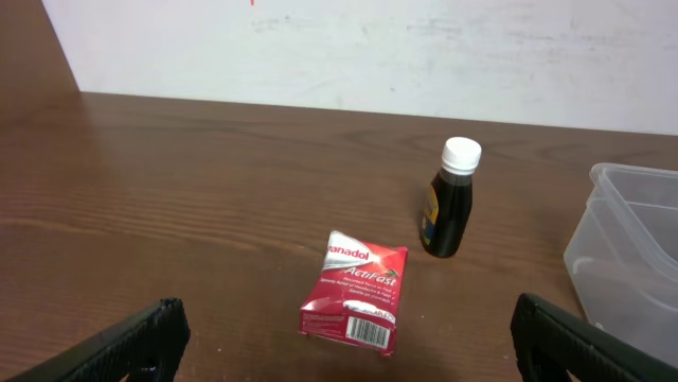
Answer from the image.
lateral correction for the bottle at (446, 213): right
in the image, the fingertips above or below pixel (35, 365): above
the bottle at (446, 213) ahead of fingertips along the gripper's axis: 7.4 inches
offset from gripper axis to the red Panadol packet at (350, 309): right 0.3 inches, down 4.2 inches
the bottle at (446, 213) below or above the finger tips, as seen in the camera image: above
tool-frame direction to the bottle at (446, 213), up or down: down
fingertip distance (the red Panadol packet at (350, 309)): 6.0 inches
